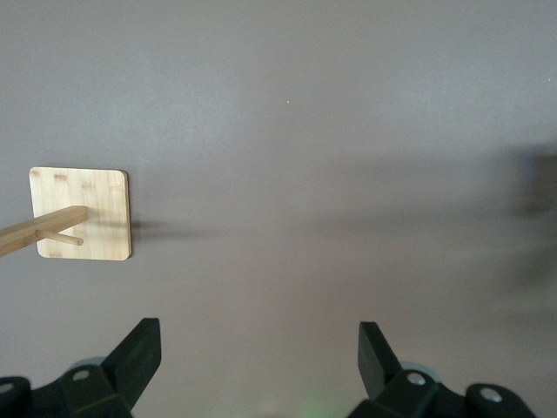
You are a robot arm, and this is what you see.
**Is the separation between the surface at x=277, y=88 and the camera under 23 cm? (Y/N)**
N

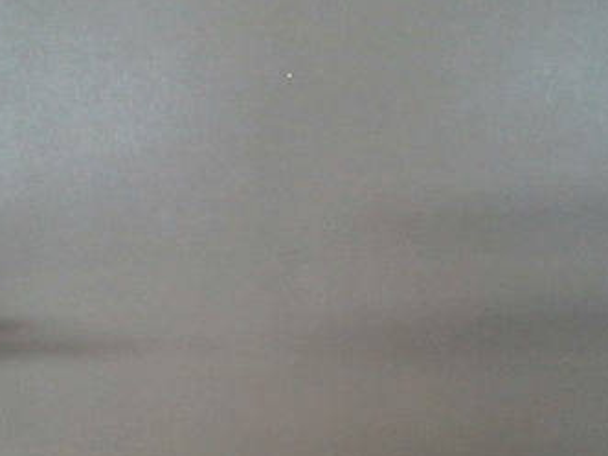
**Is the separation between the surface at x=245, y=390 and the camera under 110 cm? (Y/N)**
Y

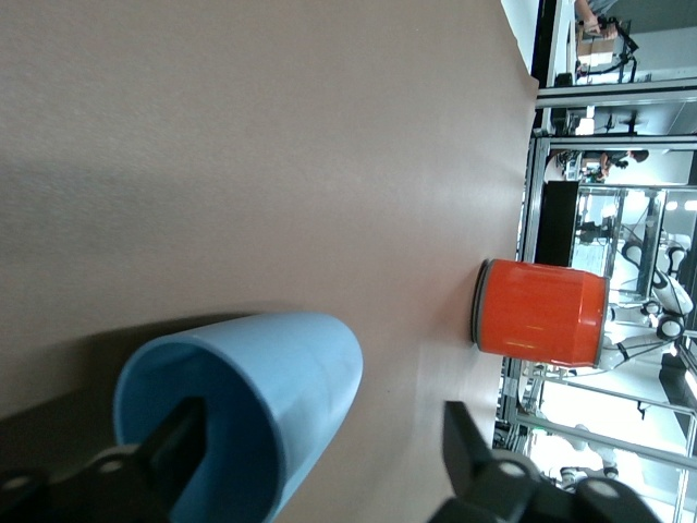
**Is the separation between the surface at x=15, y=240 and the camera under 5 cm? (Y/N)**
N

